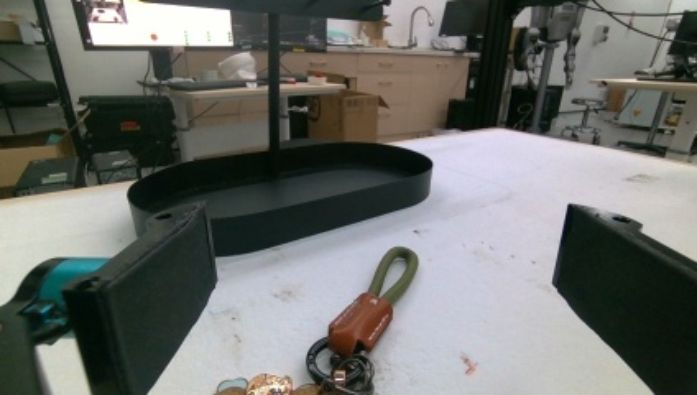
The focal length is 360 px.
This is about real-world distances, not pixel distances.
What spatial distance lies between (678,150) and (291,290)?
7.420 ft

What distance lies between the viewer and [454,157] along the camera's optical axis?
21.49 inches

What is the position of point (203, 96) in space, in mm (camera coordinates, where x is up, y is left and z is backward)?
(384, 553, -1348)

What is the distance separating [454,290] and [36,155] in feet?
8.309

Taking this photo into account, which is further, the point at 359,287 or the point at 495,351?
the point at 359,287

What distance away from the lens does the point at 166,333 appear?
0.222 feet

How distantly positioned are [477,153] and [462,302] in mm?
407

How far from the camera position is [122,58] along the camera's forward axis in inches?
106.34

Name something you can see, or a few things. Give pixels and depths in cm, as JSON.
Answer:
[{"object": "keychain", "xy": [359, 326], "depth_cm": 17.3}]

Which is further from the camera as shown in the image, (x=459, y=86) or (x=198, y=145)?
(x=459, y=86)

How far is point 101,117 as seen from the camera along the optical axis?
7.503 feet

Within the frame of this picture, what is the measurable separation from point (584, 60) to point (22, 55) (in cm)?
515.3

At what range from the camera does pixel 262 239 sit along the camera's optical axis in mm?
262

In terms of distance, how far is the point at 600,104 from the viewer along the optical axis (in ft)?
12.728

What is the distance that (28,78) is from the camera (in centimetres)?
244.8

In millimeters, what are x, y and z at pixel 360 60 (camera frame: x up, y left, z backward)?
(1114, -98, -2886)

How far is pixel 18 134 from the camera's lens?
7.972ft

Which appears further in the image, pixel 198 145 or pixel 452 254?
pixel 198 145
